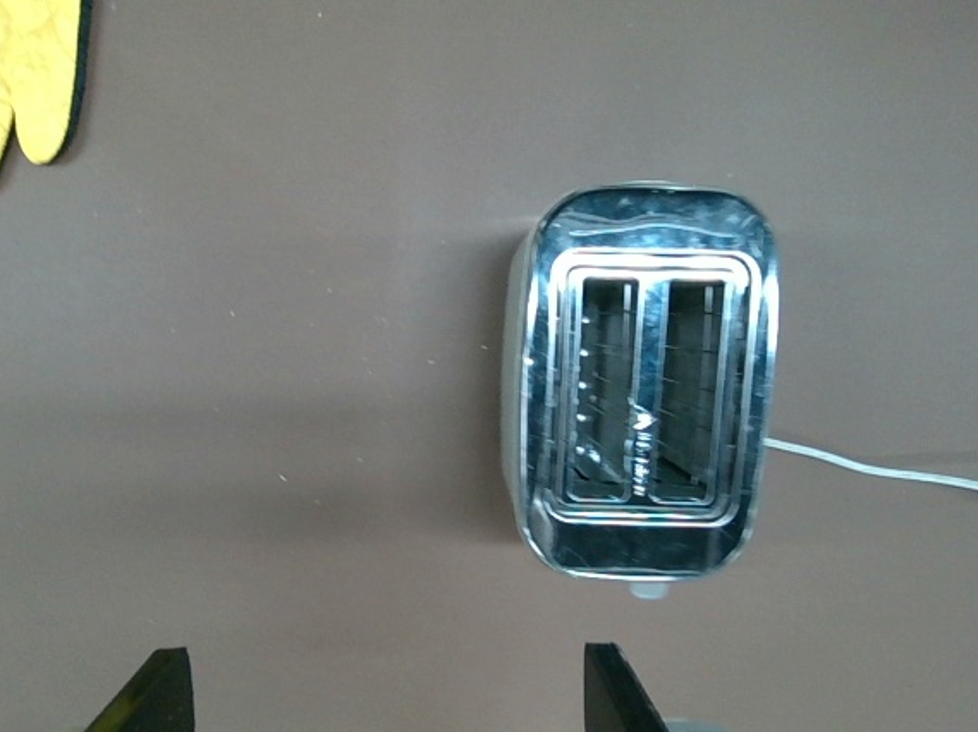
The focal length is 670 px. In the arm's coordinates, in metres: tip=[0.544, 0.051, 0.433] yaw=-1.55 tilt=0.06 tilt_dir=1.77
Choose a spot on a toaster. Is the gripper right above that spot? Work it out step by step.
Toaster: pixel (647, 402)
Where the gripper would land: (445, 419)
Offset right in the picture ~ 0.130 m
Offset up in the picture ~ 0.033 m
Picture right, in the arm's axes = (cos(yaw), sin(yaw)) = (cos(-1.55), sin(-1.55)) = (0.021, -1.000)
Picture up, in the arm's axes = (-sin(yaw), cos(yaw)) = (1.000, 0.021)
Move = offset right * picture right + offset up * picture up = 0.130 * (0.021, -1.000) + 0.033 * (1.000, 0.021) = (0.036, -0.129) m
Target = tip + move = (0.544, 0.051) + (0.036, -0.129) = (0.580, -0.078) m
Distance to move = sqrt(0.036**2 + (-0.129)**2) = 0.134 m
Lined up (within 0.02 m)? 0.134 >= 0.02, so no
